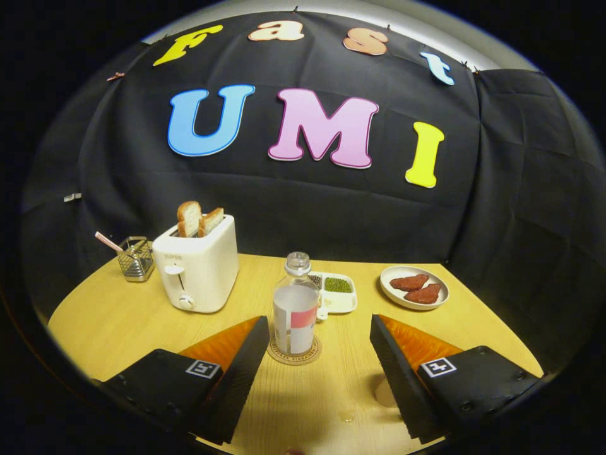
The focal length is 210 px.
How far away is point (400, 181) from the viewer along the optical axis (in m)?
0.702

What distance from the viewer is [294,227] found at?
0.712 meters

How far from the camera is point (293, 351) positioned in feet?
0.858

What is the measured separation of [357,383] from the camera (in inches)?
8.54

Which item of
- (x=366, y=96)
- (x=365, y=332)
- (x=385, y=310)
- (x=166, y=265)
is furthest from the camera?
(x=366, y=96)

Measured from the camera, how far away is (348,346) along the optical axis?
0.302 metres

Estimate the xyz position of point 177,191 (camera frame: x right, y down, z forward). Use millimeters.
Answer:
(-437, -144, 610)

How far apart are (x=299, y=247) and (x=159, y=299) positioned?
506 mm

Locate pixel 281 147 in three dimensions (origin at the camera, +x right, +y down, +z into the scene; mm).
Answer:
(-72, -294, 617)

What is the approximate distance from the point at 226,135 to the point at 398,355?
2.350 ft

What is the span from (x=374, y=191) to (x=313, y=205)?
0.757 ft

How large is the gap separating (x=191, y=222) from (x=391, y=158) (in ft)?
2.223

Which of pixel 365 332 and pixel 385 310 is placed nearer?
pixel 365 332

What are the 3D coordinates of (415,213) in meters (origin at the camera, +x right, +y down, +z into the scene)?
(0.457, -0.071, 0.754)

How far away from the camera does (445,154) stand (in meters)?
0.682

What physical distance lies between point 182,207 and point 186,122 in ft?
1.408

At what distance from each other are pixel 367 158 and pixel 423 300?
1.789 ft

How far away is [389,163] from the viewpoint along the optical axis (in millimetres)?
675

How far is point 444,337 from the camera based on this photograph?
0.291 metres

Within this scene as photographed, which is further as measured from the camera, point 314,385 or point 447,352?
point 314,385

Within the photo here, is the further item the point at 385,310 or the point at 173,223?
the point at 173,223

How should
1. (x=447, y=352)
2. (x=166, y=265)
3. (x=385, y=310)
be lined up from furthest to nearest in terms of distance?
(x=385, y=310), (x=166, y=265), (x=447, y=352)

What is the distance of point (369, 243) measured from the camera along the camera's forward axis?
77.0 centimetres
